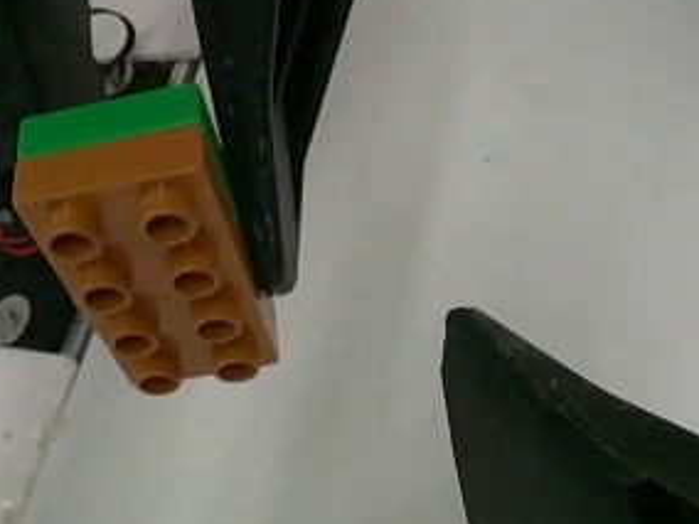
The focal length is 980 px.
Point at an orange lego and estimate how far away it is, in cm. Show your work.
Position in the image: (126, 215)
Endpoints: (70, 290), (239, 237)
Span in pixels = sqrt((239 - 70)^2 + (290 - 237)^2) = 177 px
Actual span ≈ 3.0 cm
Depth = focal length * actual span / span in pixels = 980 * 3.0 / 177 = 16.6 cm
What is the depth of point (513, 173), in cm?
46.5
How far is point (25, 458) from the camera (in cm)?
50.4
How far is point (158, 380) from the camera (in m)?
0.193
